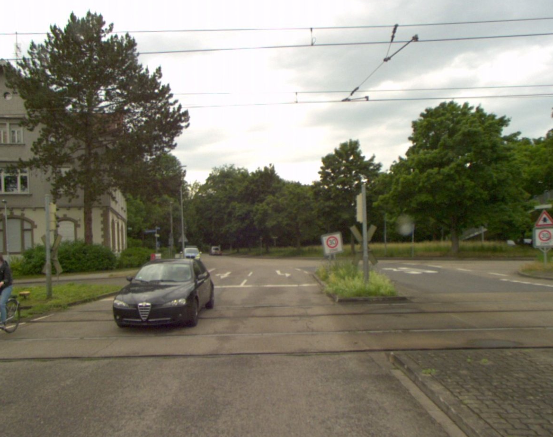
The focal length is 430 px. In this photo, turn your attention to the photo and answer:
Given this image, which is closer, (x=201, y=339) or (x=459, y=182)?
(x=201, y=339)

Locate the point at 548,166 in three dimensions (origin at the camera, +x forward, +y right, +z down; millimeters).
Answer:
(49114, 28784, -5317)

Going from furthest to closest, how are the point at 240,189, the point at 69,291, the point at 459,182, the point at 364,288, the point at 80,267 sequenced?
1. the point at 240,189
2. the point at 459,182
3. the point at 80,267
4. the point at 69,291
5. the point at 364,288

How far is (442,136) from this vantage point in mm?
36278

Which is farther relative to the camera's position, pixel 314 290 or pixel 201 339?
pixel 314 290

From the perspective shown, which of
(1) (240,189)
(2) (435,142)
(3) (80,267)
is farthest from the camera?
(1) (240,189)

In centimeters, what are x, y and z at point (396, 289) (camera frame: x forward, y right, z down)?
(1236, 333, 203)

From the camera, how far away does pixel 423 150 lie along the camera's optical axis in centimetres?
3655

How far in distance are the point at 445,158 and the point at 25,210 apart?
109ft

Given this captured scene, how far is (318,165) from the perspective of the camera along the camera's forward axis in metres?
48.4

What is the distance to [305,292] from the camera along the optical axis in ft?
40.4

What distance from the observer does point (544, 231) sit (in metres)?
21.6

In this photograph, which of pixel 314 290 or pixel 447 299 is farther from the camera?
pixel 314 290

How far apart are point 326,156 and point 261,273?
2775 centimetres

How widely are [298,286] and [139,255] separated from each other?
74.9ft

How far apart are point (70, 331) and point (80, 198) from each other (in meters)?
24.0

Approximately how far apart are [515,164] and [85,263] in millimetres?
32986

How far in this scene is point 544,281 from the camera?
14082 mm

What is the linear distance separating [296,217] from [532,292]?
42698 mm

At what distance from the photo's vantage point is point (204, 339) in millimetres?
8321

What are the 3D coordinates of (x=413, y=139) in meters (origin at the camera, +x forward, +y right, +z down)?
(39.41, 11.76, -6.76)

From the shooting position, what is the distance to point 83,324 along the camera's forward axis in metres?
9.97

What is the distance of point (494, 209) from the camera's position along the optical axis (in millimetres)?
37088
